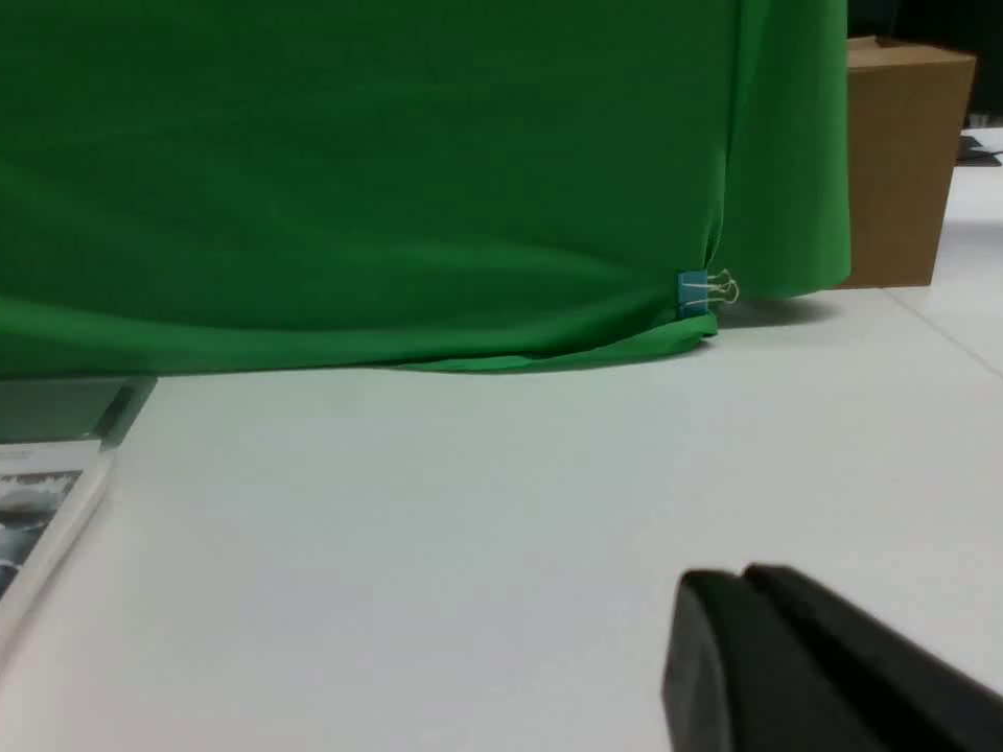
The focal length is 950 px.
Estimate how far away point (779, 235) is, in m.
0.586
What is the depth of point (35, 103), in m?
0.577
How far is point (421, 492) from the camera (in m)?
0.477
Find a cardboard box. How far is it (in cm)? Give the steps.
Location: (909, 79)
Endpoints: (905, 285), (911, 42)
Apparent size = √((911 − 905)² + (285 − 42)²) = 243 px
True size ≈ 16.2 cm
Distance = focal length × true size / apparent size = 950 × 16.2 / 243 = 63.3 cm
